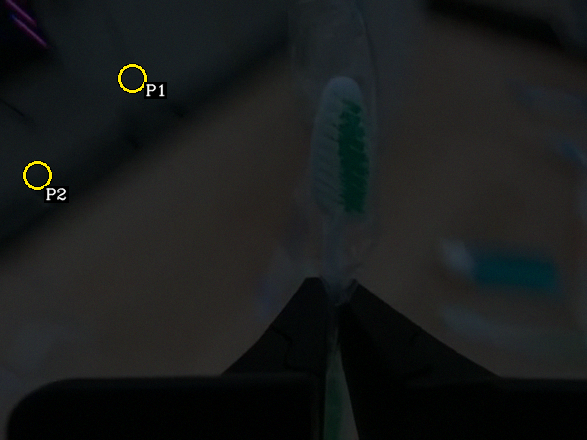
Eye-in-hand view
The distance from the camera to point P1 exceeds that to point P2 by 16.1 inches.
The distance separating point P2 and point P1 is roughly 28.0 inches.
